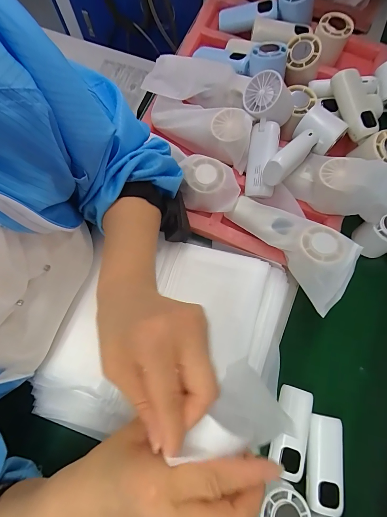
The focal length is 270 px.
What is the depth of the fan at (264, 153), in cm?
38.0
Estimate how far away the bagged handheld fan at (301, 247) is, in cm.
34.9
